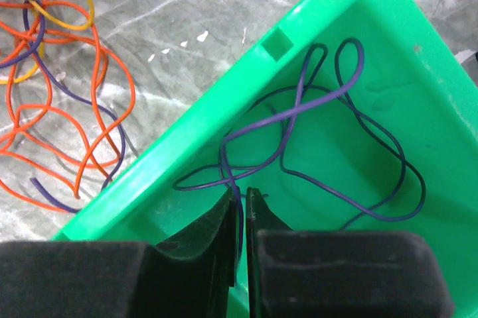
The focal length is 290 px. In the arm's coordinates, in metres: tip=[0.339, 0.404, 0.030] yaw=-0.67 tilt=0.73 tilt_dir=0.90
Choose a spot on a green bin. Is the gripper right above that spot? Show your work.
Green bin: pixel (414, 91)
Going straight down, the gripper lands at: (245, 186)
Gap right in the picture ≈ 0.057 m
Gap up in the picture ≈ 0.046 m
Picture right, in the arm's axes = (cos(yaw), sin(yaw)) = (cos(-0.67), sin(-0.67)) = (0.784, -0.621)
Picture up, in the arm's axes = (-sin(yaw), cos(yaw)) = (0.621, 0.784)
Move = gap right · picture right + gap up · picture up = 0.057 · (0.784, -0.621) + 0.046 · (0.621, 0.784) = (0.073, 0.001) m
Goal = tip + move = (0.339, 0.404) + (0.073, 0.001) = (0.412, 0.405) m
Distance to move = √(0.073² + 0.001²) = 0.073 m
Lined up (within 0.02 m)? 0.073 ≥ 0.02, so no
